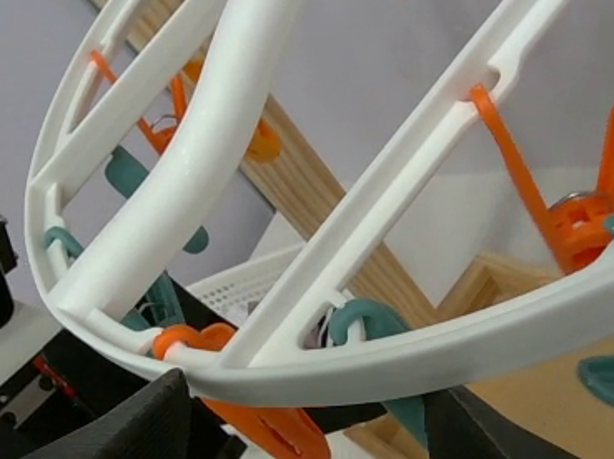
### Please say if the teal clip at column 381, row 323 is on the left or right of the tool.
Right, that's it.

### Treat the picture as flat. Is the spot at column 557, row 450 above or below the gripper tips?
The spot at column 557, row 450 appears below the gripper tips in the picture.

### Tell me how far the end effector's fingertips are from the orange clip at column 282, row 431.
It measures 5.0 cm.

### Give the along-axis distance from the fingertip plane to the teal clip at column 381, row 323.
It's 1.1 cm.

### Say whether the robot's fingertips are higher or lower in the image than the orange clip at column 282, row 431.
The robot's fingertips are higher in the image.

